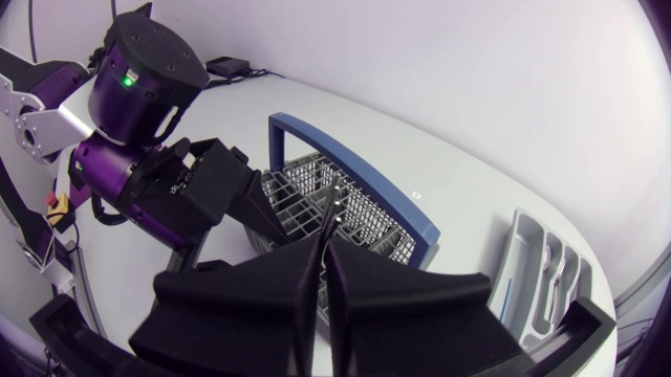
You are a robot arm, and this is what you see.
Input: Which one is closer to the lens, pixel x=307, y=104 or pixel x=393, y=143, in this image?
Output: Pixel x=393, y=143
Input: I need the actual distance from pixel x=483, y=237 to pixel x=184, y=253, not the on-screen one.
Output: Approximately 48 cm
Input: Pixel x=133, y=150 is how far from the camera?
Output: Approximately 11 cm
Input: what depth is pixel x=513, y=147 at
Output: Approximately 49 cm
Input: What depth would a depth sensor at the camera report for pixel x=184, y=253?
Output: Approximately 14 cm
Input: Which sits in front relative to the camera, pixel x=483, y=237 or pixel x=190, y=253?
Output: Pixel x=190, y=253
